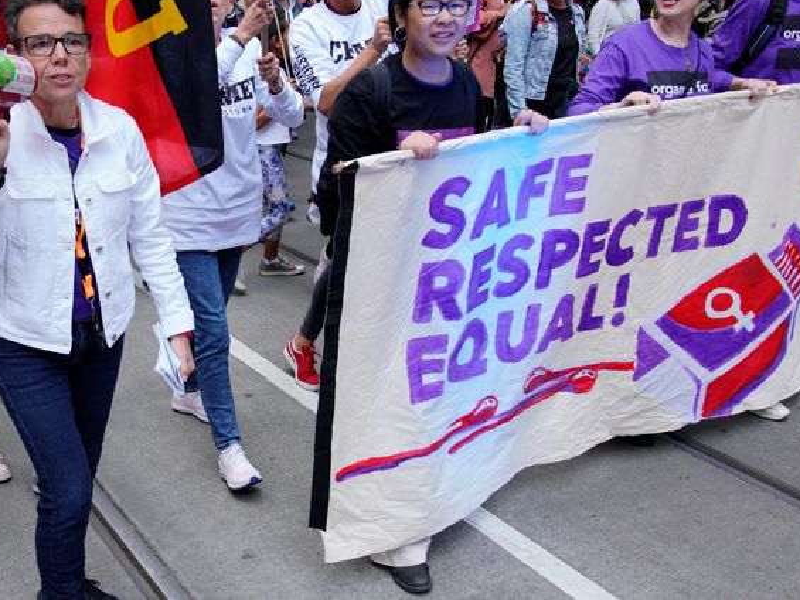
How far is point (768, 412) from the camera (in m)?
4.00
